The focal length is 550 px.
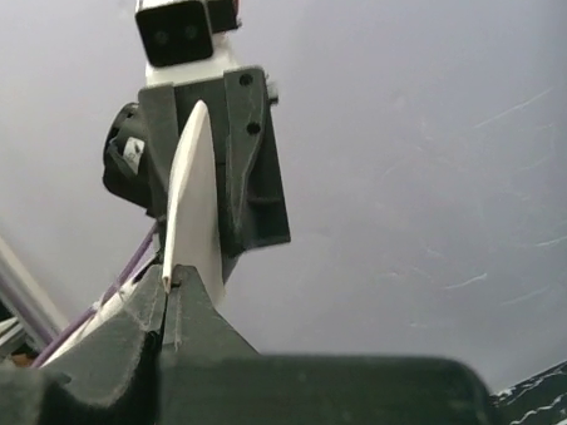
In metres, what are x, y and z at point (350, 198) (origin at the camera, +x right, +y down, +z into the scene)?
(0.088, -0.019, 0.769)

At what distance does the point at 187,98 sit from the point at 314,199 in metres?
0.47

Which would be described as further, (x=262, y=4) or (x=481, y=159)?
(x=481, y=159)

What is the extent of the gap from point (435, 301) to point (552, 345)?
0.17m

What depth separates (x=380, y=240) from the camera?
78.6 centimetres

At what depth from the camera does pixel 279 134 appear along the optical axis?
2.439ft

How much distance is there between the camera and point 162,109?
0.978 feet

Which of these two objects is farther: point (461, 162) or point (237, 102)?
point (461, 162)

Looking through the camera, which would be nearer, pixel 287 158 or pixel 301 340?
pixel 287 158

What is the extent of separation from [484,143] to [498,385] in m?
0.34

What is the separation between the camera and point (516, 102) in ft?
2.43

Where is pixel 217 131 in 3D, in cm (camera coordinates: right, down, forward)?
(-3.8, -4.6, 30.7)

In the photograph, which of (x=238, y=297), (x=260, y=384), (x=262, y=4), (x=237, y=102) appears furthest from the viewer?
(x=238, y=297)

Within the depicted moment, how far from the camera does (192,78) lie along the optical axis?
32.5 centimetres

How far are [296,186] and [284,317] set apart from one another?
200mm

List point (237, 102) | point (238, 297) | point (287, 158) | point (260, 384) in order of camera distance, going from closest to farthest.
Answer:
point (260, 384), point (237, 102), point (287, 158), point (238, 297)

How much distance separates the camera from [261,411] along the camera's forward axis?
1.26 inches

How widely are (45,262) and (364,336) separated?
1.622 ft

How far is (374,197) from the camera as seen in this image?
30.30 inches

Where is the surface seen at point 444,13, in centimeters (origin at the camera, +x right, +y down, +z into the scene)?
(19.6, -24.8, 71.1)

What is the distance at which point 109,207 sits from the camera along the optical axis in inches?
30.60

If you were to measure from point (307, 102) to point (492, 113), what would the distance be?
0.23 m

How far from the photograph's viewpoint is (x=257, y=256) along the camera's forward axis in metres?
0.79
